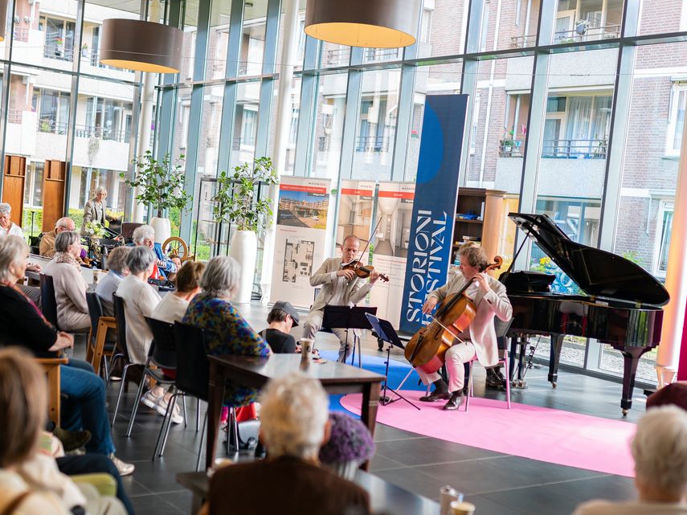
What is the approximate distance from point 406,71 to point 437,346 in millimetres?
6082

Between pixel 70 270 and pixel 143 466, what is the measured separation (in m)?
2.14

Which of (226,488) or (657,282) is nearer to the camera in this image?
(226,488)

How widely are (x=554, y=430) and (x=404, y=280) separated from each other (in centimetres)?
399

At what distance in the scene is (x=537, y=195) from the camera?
1017 cm

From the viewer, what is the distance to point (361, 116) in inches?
503

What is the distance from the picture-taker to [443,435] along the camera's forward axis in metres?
6.22

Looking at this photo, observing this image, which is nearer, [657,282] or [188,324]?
[188,324]

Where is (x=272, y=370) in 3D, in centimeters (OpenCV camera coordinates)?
(-35, 56, 425)

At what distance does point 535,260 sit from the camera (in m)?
9.97

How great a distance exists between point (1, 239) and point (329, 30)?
13.0 ft

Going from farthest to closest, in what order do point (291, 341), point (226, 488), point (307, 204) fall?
point (307, 204), point (291, 341), point (226, 488)

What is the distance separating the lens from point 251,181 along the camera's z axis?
516 inches

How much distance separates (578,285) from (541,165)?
2928mm

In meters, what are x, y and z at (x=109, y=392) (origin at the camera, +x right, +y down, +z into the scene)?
(-1.79, 1.03, 6.59)

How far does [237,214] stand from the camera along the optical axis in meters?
13.0

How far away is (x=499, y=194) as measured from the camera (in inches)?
406

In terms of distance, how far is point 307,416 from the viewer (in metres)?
2.22

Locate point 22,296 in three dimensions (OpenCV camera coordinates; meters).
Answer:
(-1.63, 0.20, 4.39)

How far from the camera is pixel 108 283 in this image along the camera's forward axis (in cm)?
628

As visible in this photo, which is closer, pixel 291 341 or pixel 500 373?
pixel 291 341

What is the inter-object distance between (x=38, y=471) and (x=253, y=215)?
11083mm

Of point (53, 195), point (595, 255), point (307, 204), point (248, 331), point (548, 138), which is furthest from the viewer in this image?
point (53, 195)
